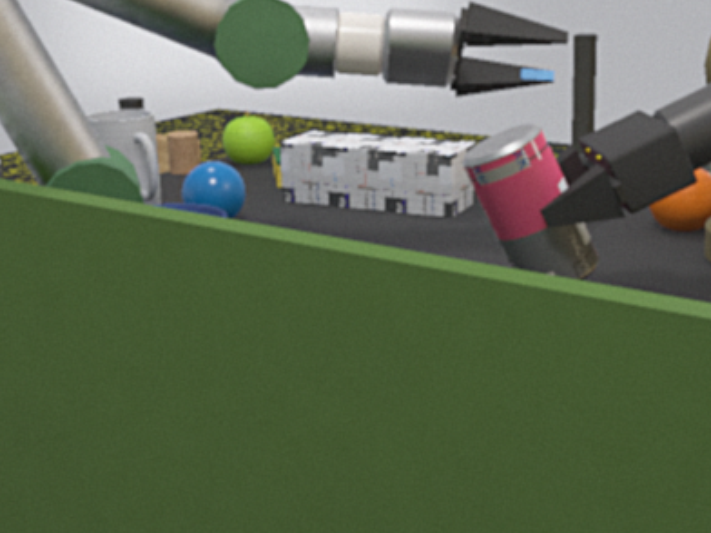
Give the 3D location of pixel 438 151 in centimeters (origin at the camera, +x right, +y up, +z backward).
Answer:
(8.8, 12.3, -123.5)

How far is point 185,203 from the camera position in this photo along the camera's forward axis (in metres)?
1.19

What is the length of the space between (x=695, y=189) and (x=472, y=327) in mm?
599

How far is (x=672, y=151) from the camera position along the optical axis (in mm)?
844

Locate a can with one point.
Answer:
[519,198]

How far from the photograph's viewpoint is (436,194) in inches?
48.64

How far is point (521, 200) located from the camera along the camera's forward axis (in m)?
0.87

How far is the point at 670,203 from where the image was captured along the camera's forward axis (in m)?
1.13

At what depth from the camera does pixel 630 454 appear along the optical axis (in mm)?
559

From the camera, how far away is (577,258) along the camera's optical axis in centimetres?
88.3

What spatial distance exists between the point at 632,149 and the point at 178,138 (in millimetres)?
764

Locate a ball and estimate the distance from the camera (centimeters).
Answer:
(214, 187), 119.9 centimeters

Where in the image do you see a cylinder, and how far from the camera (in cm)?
(182,151), 147.7 cm

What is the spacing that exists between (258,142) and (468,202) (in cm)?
34.5

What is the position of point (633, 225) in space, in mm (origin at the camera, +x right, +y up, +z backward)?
(286, 42, -1184)

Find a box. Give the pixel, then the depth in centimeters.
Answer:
[378, 173], 126.1 centimeters

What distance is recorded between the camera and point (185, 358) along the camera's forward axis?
738mm
